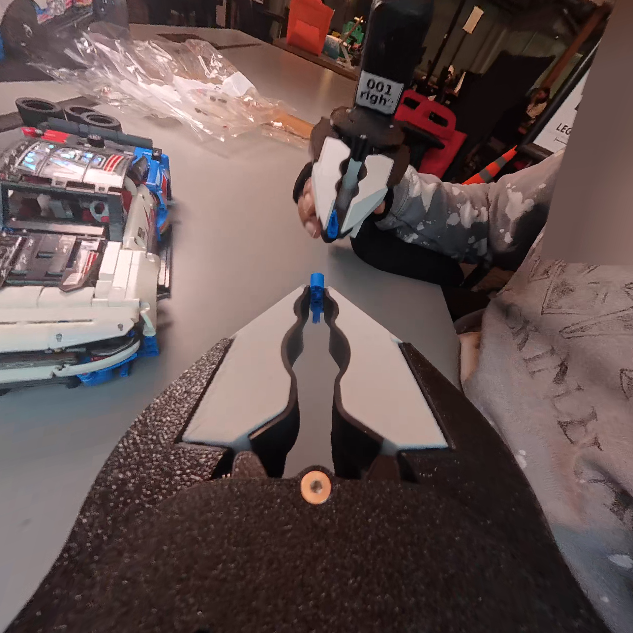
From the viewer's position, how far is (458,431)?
6.6 centimetres

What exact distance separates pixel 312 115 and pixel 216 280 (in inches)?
27.57

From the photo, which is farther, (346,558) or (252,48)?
(252,48)

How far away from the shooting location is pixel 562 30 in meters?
4.466

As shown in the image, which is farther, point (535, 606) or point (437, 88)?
point (437, 88)

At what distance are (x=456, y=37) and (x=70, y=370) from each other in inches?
286.83

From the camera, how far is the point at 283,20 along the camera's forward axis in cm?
255.4

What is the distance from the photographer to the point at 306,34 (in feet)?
6.772

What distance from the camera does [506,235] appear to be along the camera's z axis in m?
0.358

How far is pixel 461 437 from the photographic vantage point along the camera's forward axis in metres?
0.065

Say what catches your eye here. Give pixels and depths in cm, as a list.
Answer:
- small blue angled beam (316, 279): 14.0 cm
- grey table (239, 212): 35.5 cm

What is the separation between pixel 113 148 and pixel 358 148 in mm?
248

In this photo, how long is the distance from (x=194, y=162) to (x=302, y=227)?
19.9 centimetres

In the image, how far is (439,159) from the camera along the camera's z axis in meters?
1.059

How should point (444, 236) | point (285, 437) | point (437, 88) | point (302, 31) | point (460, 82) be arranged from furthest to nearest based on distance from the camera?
point (437, 88), point (460, 82), point (302, 31), point (444, 236), point (285, 437)

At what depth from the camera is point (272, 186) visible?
0.429m

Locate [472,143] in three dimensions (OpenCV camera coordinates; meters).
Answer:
(0.606, -0.671, 1.029)

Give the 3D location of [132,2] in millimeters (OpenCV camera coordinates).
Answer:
(-1625, -2774, 2348)
